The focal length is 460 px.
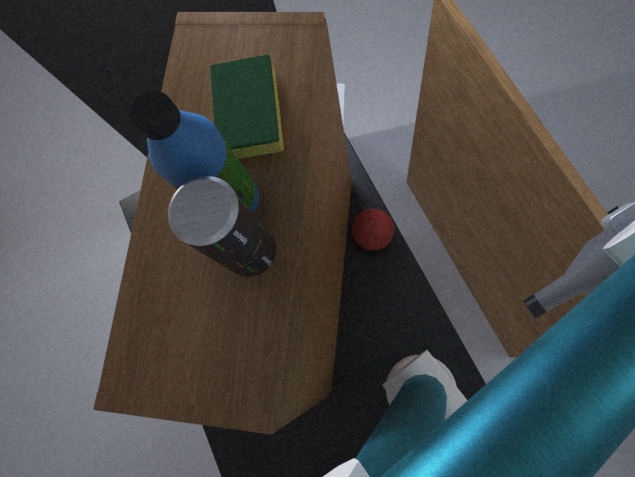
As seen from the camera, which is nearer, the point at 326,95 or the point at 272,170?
the point at 272,170

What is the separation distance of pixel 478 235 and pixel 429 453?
3.835ft

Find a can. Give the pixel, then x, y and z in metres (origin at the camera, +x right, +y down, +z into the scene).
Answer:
[221, 226], at (-0.067, -0.009, 0.321)

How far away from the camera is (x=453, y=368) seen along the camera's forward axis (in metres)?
0.855

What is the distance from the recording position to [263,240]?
1.303 ft

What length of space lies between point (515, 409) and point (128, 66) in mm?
1169

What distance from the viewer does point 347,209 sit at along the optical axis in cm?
91.9

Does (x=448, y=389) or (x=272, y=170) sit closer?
(x=272, y=170)

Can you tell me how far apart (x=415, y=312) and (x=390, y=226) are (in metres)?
0.177

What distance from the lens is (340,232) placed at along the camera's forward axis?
824mm

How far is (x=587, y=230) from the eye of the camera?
2.583 ft

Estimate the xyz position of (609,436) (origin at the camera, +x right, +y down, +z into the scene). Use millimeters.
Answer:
(167, 113, 257)

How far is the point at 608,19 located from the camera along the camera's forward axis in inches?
76.06

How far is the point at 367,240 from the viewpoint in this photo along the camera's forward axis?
0.874 m

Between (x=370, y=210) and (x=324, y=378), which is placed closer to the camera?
(x=324, y=378)

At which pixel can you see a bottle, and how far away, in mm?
[188, 146], 331 mm

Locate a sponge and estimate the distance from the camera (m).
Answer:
[247,106], 0.465 m

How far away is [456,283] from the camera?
173.4 centimetres

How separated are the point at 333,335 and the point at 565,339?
57.1 cm

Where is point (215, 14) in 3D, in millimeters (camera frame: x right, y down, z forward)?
(-118, -260, 535)
